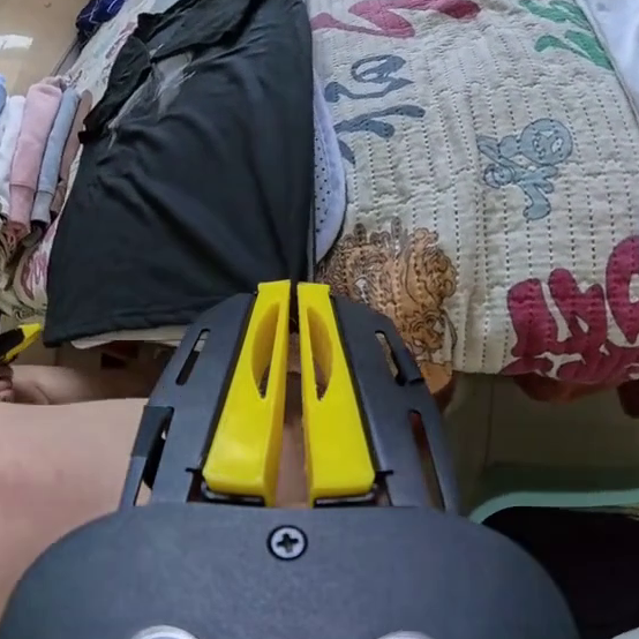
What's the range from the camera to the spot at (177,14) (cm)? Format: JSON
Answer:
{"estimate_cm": 57.4}
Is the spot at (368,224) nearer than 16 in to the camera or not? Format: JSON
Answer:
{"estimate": true}
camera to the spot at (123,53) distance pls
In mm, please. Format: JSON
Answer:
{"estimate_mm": 658}
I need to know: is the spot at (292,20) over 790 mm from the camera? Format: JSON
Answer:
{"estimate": false}
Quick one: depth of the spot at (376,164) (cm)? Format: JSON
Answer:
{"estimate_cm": 31.1}
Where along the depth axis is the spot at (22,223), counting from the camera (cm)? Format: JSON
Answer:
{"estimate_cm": 64.0}
